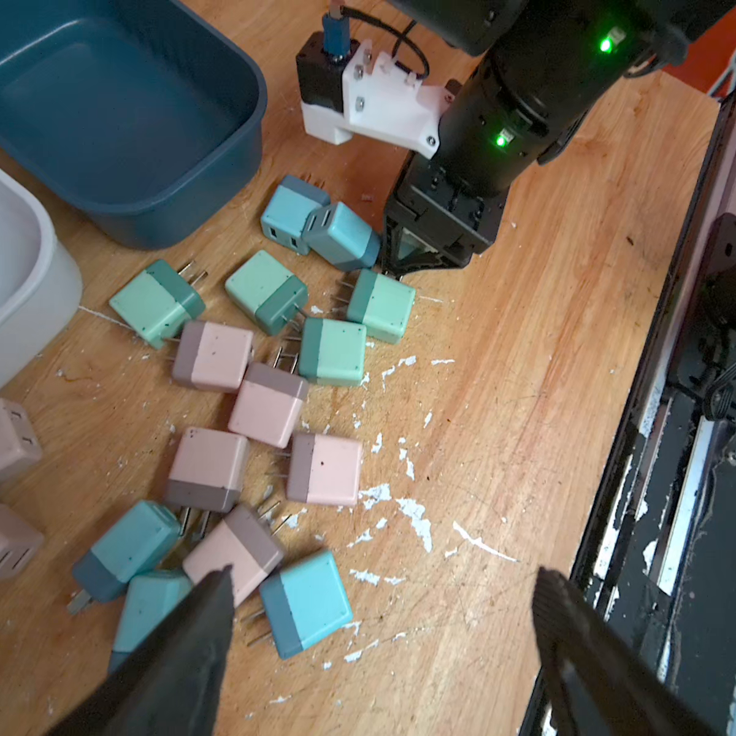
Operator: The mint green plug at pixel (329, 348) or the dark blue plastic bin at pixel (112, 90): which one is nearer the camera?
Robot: the mint green plug
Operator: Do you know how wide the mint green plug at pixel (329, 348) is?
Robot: around 4.4cm
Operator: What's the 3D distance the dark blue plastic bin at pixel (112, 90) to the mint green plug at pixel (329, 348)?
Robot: around 29.1cm
